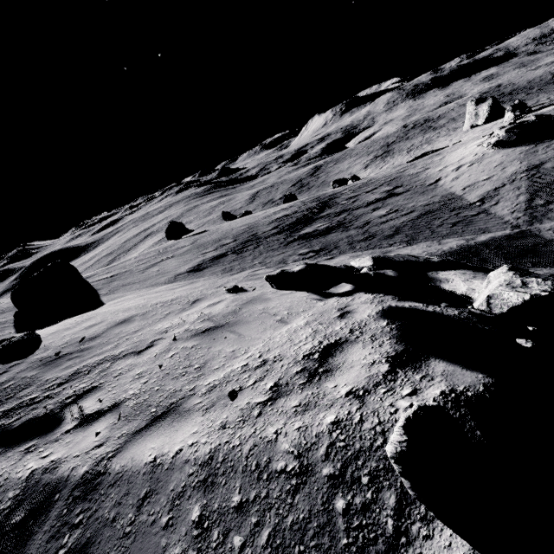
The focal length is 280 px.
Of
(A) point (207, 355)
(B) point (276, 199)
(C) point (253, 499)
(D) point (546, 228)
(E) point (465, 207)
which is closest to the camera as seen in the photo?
(C) point (253, 499)

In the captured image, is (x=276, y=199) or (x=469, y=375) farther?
(x=276, y=199)

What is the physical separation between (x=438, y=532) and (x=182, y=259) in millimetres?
18496

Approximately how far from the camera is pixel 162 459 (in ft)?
8.43

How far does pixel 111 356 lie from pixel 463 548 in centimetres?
648

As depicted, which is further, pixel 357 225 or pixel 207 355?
pixel 357 225

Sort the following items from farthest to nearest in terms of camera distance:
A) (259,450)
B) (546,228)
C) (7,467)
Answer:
1. (546,228)
2. (7,467)
3. (259,450)

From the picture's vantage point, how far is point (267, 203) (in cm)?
6450

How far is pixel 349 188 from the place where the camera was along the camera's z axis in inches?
976

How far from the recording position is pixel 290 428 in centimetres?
230

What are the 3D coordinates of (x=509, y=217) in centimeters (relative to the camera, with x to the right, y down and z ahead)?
(977, -249, 1164)

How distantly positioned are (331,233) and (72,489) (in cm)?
1397

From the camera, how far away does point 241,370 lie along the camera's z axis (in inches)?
157

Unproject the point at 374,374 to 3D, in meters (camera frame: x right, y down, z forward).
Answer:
(0.93, 0.93, 2.66)

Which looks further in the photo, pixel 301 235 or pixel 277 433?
pixel 301 235

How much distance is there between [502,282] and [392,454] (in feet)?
7.78

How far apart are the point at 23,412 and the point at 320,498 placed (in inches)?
208

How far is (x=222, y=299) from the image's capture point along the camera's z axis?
7945mm

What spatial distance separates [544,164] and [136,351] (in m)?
20.1

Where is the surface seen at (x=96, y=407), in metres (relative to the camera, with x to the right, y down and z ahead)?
(-2.63, 1.90, 4.04)

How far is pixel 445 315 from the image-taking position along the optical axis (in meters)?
3.85

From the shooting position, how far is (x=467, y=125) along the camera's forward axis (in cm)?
4997

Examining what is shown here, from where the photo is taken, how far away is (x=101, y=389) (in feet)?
14.9
